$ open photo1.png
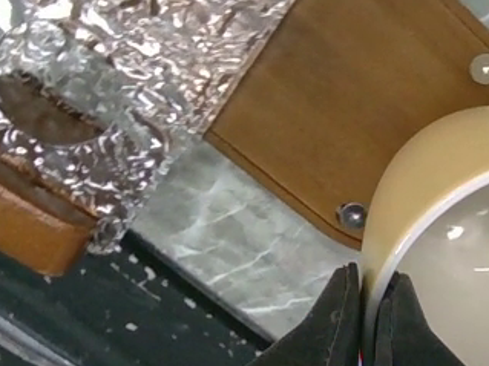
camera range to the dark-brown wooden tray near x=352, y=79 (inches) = 9.6
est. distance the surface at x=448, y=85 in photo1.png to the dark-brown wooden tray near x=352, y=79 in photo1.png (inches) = 1.4
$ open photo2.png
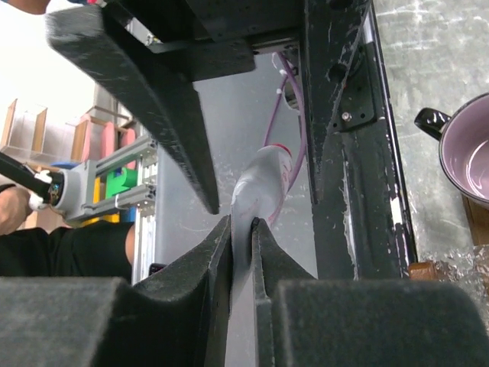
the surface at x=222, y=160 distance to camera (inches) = 23.8
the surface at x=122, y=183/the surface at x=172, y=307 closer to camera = surface at x=172, y=307
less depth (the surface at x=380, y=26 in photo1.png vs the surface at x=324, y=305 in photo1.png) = surface at x=324, y=305 in photo1.png
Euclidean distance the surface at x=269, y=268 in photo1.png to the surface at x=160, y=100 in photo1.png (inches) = 5.1
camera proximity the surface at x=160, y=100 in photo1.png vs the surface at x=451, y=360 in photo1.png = surface at x=451, y=360 in photo1.png
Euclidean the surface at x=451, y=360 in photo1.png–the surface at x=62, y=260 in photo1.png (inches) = 5.6
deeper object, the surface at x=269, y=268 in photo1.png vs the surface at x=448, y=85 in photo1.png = surface at x=269, y=268 in photo1.png
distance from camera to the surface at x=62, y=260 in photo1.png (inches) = 8.1
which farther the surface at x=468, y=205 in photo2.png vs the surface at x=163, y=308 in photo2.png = surface at x=468, y=205 in photo2.png
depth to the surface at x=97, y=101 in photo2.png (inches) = 97.1
